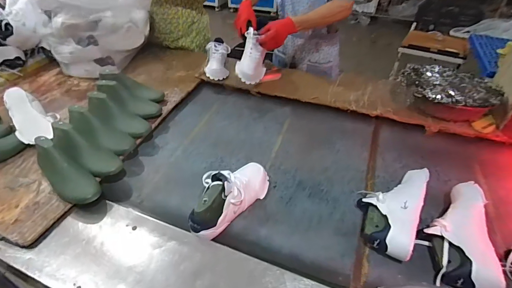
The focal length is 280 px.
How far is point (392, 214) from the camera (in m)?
0.691
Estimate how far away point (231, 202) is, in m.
0.725
